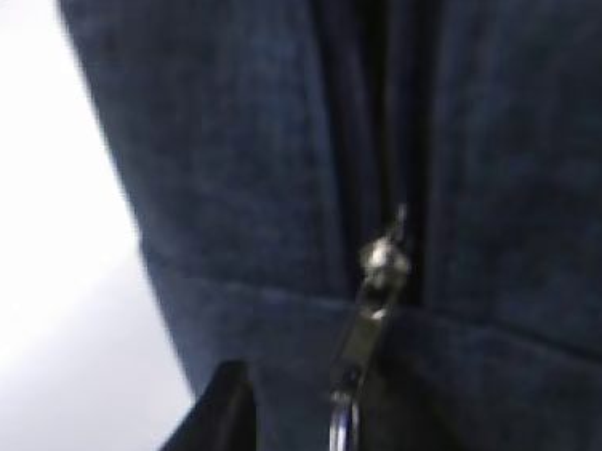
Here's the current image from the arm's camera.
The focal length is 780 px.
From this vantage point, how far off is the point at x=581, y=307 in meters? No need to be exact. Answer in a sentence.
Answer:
The depth is 0.09 m.
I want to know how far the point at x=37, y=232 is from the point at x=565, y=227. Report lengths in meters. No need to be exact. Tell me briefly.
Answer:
Straight line: 0.31 m.
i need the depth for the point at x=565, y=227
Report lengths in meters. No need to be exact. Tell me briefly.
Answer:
0.08 m from the camera.
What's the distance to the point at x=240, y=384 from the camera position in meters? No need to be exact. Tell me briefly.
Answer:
About 0.11 m.
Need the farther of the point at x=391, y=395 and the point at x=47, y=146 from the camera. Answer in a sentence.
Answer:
It would be the point at x=47, y=146.
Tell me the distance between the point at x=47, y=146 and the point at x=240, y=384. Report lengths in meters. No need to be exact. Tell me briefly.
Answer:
About 0.35 m, straight-line.
